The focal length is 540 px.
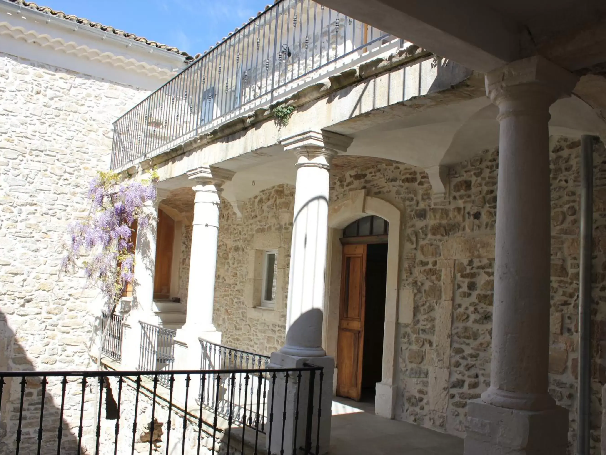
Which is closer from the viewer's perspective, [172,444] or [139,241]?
[172,444]

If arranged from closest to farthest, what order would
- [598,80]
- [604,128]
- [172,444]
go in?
[598,80] → [604,128] → [172,444]

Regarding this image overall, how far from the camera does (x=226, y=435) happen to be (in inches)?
214

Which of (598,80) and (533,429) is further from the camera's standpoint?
(598,80)

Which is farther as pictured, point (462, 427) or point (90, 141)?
point (90, 141)

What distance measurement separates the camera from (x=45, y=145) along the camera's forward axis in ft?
34.6

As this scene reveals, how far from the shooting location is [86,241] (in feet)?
32.6

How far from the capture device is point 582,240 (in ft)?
15.8

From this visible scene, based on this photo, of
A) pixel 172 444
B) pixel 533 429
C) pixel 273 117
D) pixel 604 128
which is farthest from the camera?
pixel 172 444

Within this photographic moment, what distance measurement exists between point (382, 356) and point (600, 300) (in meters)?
2.83

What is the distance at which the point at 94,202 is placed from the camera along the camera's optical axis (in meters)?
9.79

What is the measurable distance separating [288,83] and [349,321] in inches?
141

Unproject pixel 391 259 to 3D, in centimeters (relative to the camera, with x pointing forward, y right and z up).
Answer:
(673, 110, -41)

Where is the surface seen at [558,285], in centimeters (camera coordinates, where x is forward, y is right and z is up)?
(517, 245, -56)

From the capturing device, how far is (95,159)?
11.1 metres

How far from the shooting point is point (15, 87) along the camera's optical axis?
10.3m

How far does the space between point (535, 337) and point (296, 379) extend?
225cm

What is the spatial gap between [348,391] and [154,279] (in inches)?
198

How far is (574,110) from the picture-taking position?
4.37m

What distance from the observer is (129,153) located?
10.1 metres

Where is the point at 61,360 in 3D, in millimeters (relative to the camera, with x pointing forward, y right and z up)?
(10584, -4775, -2623)

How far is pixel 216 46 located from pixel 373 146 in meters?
2.70

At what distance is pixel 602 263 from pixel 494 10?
279 centimetres
